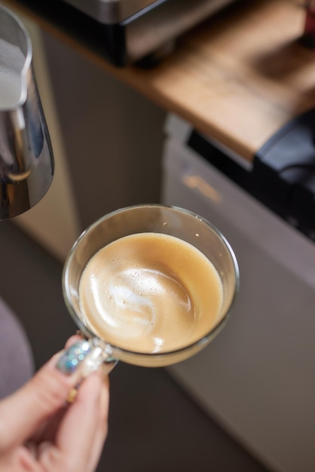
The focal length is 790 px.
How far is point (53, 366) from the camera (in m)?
0.41
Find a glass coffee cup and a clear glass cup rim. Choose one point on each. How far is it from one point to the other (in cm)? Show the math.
Glass coffee cup: pixel (150, 286), depth ~ 44.7 cm
Clear glass cup rim: pixel (139, 353), depth ~ 39.9 cm
Gap in the image plane ~ 3.1 cm
Depth gap = 44.7 - 39.9 = 4.8 cm
Straight-line distance = sqrt(gap in the image plane**2 + depth gap**2) = sqrt(3.1**2 + 4.8**2) = 5.7 cm
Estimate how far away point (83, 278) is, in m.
0.45
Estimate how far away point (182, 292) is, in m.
0.45
